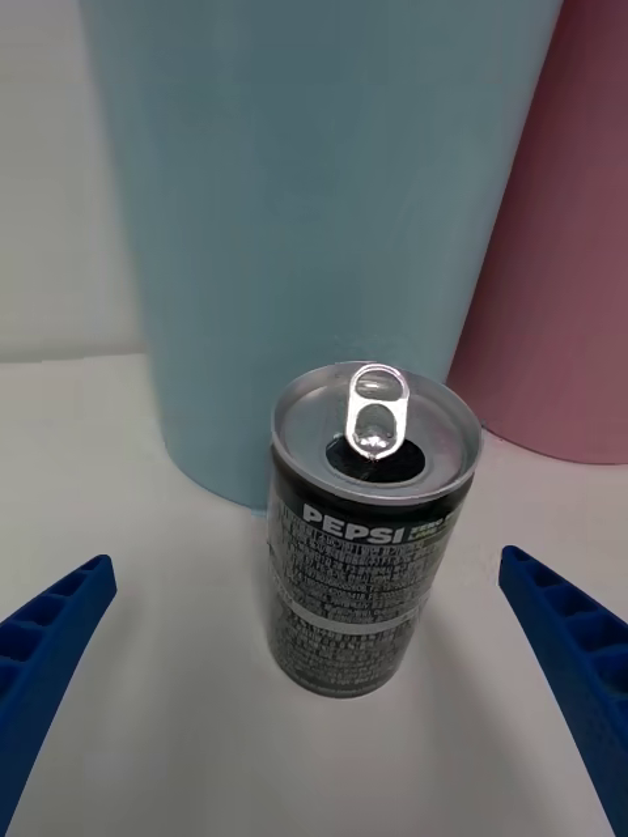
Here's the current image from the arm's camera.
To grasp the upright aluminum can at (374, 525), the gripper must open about 2 in.
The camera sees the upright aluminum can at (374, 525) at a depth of 4 in.
